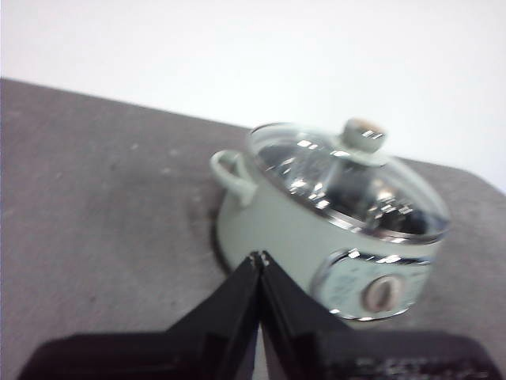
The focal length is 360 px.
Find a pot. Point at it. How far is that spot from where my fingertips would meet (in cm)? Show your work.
Where the fingertips would meet: pixel (258, 262), depth ≈ 13.3 cm
Pot: pixel (336, 226), depth ≈ 31.0 cm
Ahead = object depth − fingertip depth = 31.0 − 13.3 = 17.7 cm
Right of the fingertips ≈ 6.7 cm
Down from the fingertips ≈ 0.4 cm
Total distance = √(ahead² + right² + down²) = √(17.7² + 6.7² + 0.4²) = 18.9 cm
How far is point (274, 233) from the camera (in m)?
0.34
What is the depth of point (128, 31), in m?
0.69
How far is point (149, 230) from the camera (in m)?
0.44
